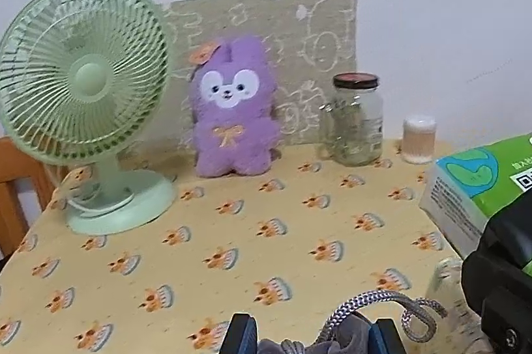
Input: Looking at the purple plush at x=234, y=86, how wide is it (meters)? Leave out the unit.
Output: 0.124
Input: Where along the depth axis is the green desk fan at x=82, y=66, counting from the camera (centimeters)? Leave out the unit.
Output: 34.2
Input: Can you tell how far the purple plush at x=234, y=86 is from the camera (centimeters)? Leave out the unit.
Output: 57.7
